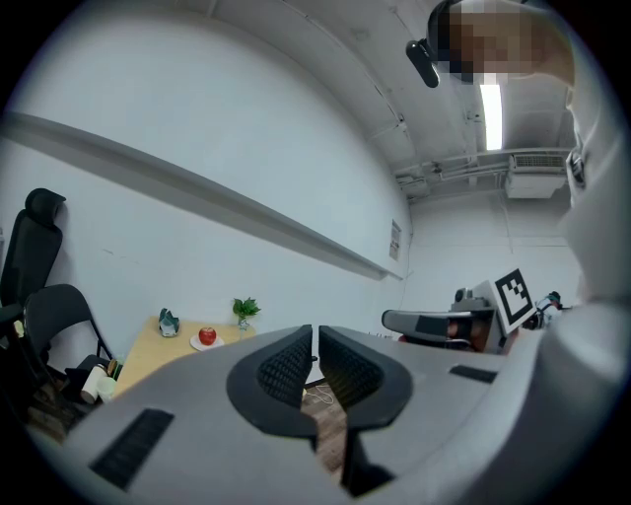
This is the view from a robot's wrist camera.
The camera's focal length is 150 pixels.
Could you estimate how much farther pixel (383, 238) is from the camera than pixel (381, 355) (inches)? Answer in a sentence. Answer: The range offset of pixel (383, 238) beyond pixel (381, 355) is 71.0 inches.
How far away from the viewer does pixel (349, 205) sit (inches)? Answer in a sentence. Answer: Pixel (349, 205) lies at roughly 54.2 inches from the camera.
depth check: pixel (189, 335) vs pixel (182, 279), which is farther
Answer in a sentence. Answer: In this photo, of pixel (189, 335) and pixel (182, 279), the more distant one is pixel (182, 279).
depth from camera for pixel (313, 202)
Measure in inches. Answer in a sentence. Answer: The range from the camera to pixel (313, 202) is 42.3 inches.
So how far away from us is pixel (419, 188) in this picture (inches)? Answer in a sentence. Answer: The image puts pixel (419, 188) at a depth of 98.1 inches.
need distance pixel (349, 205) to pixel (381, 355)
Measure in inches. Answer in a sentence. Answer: The vector from pixel (349, 205) to pixel (381, 355) has a length of 56.7 inches.
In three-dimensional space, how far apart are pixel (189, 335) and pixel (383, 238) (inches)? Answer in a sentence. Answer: From pixel (189, 335) to pixel (383, 238) it is 82.3 inches.
